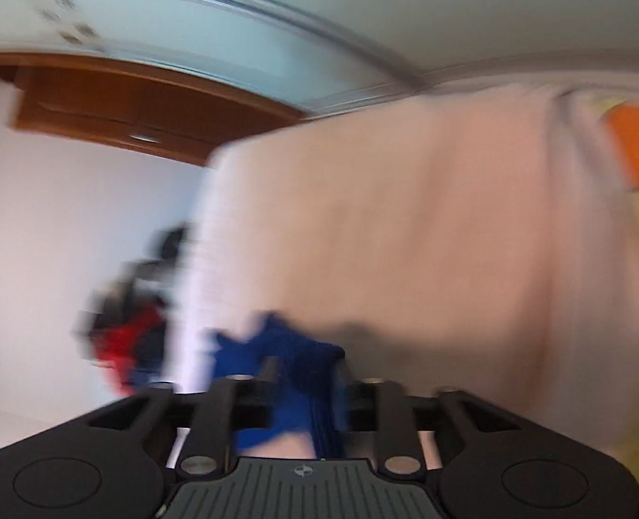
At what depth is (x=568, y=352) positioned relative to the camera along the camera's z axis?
0.096 meters

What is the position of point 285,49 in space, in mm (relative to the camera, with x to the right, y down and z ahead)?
(-82, -566, 810)

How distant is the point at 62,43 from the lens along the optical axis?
2.942ft

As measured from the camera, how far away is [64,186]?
203.9 centimetres

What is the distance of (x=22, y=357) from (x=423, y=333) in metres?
3.414

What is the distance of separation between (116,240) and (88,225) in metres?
0.254

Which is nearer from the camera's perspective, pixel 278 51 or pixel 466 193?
pixel 466 193

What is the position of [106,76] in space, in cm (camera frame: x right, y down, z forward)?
(-150.5, -136.3, 192.4)

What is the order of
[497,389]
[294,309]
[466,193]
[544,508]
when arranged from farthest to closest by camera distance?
[294,309], [466,193], [497,389], [544,508]

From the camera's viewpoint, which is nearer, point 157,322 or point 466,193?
point 466,193

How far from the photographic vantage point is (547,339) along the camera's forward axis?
0.104m

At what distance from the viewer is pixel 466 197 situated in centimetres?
15.4

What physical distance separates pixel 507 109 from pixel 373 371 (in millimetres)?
156

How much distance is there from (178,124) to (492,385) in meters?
2.599

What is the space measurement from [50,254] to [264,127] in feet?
6.372

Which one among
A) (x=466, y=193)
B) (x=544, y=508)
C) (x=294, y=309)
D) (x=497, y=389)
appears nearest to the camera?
(x=544, y=508)

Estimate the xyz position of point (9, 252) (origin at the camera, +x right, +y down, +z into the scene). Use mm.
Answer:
(-2439, -105, 1943)

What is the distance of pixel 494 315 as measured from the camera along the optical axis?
0.130 meters

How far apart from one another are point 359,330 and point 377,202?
8.1cm

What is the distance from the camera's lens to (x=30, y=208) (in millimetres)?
1959

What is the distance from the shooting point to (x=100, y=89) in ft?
6.337

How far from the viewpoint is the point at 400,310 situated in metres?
0.181

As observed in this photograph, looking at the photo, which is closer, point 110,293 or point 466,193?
point 466,193
